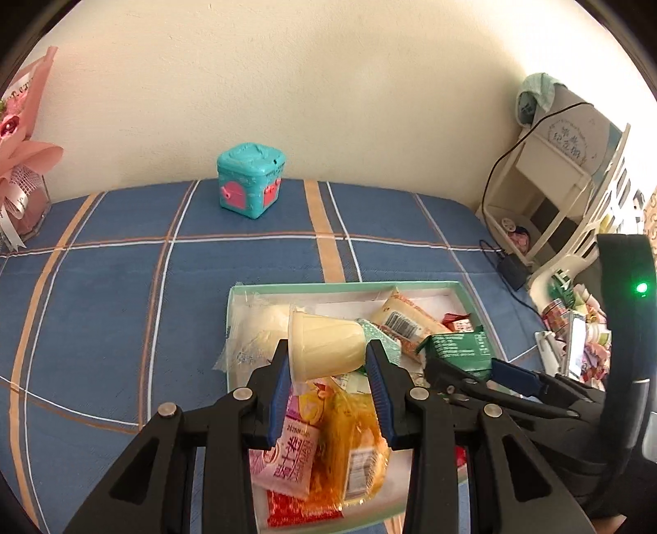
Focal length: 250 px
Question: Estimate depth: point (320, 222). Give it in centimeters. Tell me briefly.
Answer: Somewhere near 36.3 cm.

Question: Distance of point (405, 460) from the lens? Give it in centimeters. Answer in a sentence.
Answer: I'd estimate 18.8 cm.

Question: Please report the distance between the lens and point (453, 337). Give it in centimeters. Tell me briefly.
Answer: 16.5 cm.

